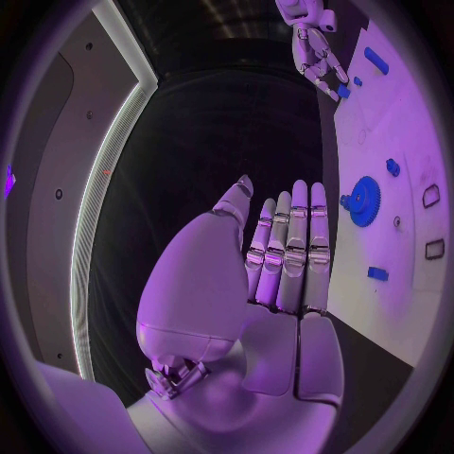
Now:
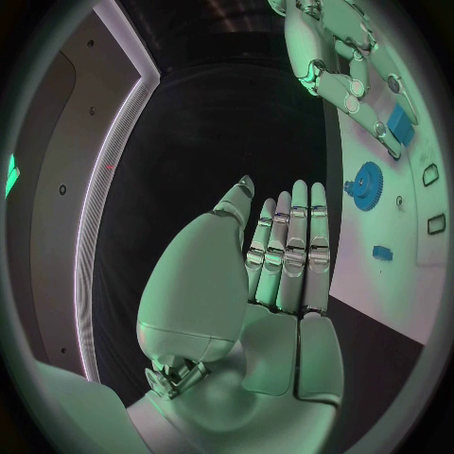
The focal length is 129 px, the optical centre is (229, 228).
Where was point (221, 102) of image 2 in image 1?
[218, 108]
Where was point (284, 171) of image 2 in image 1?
[280, 179]
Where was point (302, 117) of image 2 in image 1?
[298, 123]
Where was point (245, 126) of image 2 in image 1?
[241, 132]
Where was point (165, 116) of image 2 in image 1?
[161, 121]
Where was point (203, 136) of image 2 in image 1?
[199, 142]
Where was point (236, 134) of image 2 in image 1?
[233, 141]
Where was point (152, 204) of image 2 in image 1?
[148, 211]
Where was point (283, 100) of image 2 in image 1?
[279, 106]
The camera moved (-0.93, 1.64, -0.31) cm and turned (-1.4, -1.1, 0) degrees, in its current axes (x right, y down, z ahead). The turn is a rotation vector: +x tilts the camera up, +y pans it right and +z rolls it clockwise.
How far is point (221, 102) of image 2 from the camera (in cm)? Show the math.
In image 1: (218, 108)
Lens distortion: too large to triangulate
Depth by eye ≈ 75.5 cm
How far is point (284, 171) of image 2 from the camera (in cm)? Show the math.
In image 1: (280, 179)
Lens distortion: too large to triangulate
Depth by eye ≈ 58.1 cm
